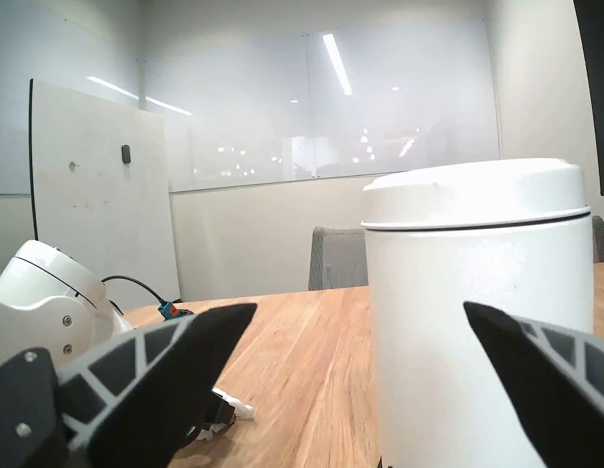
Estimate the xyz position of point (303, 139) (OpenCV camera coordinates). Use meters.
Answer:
(-0.001, -0.776, 2.831)

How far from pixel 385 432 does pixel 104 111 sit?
2595 millimetres

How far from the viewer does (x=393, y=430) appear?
0.775 ft

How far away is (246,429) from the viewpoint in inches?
15.99

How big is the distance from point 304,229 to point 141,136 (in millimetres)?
1418

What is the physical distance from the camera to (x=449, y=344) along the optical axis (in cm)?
19.0

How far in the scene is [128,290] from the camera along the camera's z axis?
244.6cm

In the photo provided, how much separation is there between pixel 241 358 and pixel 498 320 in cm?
59.0

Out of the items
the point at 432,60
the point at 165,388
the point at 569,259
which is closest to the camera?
the point at 165,388

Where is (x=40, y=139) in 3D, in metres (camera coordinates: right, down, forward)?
(-1.411, -0.490, 1.789)

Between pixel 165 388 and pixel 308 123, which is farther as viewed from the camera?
pixel 308 123

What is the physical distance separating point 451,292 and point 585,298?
8.8 centimetres

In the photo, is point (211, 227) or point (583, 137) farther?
point (211, 227)

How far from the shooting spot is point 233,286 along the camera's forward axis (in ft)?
10.035

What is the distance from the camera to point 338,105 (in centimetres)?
275.0

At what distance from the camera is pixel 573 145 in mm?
1463

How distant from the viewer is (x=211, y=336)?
0.095m

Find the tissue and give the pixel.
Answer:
(242, 407)
